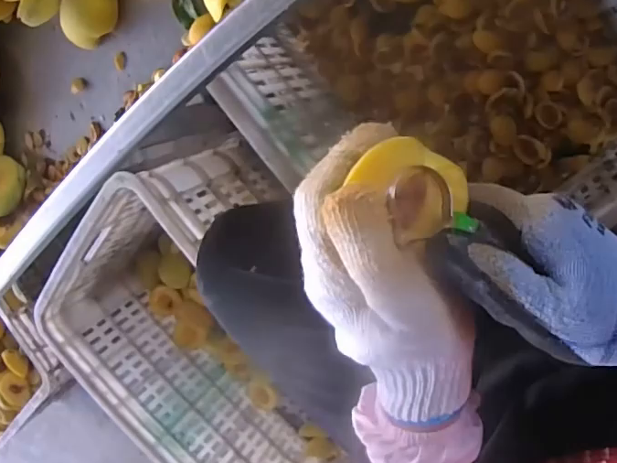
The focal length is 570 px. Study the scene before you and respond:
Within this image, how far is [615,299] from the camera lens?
21.9cm

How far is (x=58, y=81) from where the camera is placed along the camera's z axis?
1.482 feet

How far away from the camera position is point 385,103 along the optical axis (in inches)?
26.60

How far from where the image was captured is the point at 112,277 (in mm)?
877

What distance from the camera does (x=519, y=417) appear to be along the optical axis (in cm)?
38.2

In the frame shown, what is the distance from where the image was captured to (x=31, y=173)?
48.1cm

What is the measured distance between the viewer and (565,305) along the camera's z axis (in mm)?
219

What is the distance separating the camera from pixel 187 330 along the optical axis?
91.6 centimetres

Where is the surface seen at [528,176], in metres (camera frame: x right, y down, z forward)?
(0.257, -0.064, 0.627)

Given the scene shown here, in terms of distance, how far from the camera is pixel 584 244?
0.22 m
